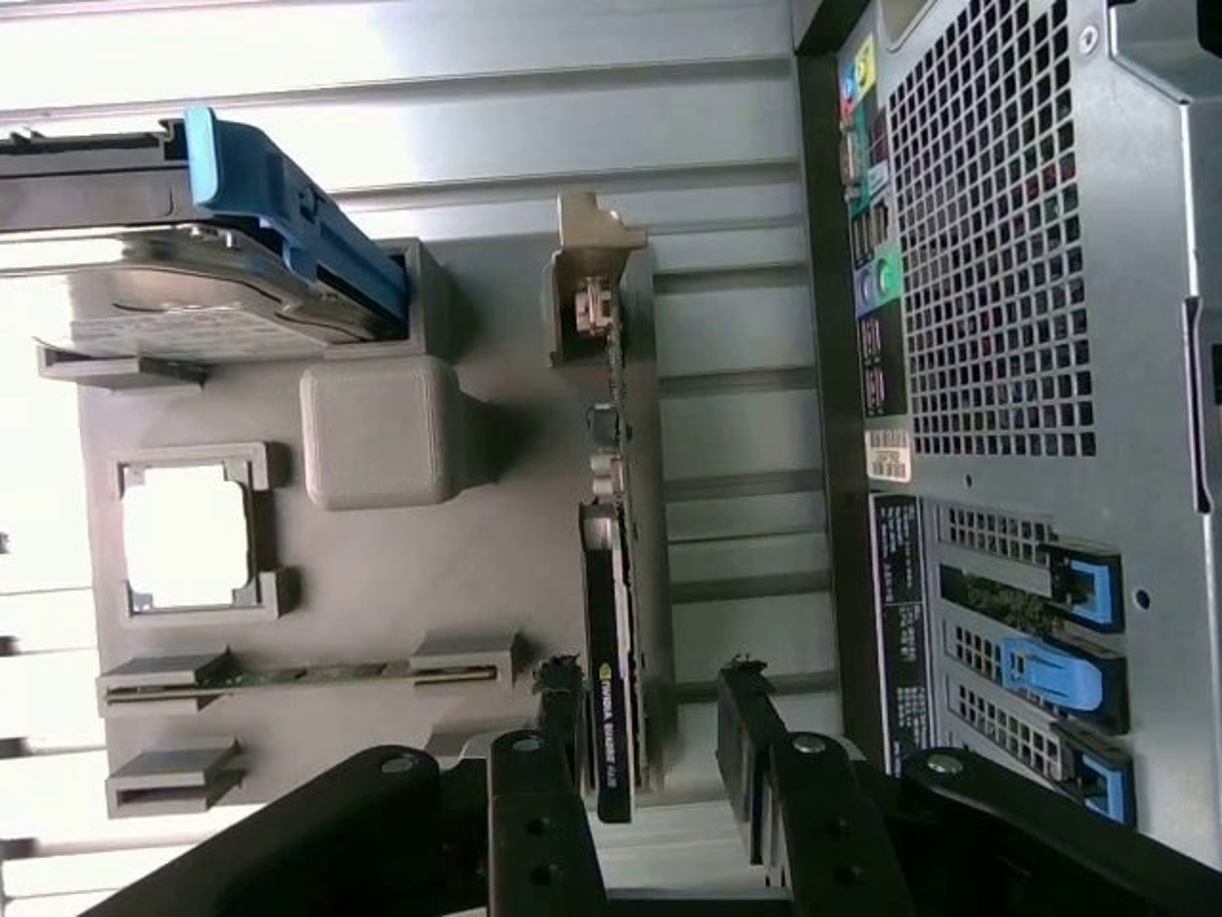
Grasp planning: width of the grey parts holder at (184, 501)? 4.8 cm
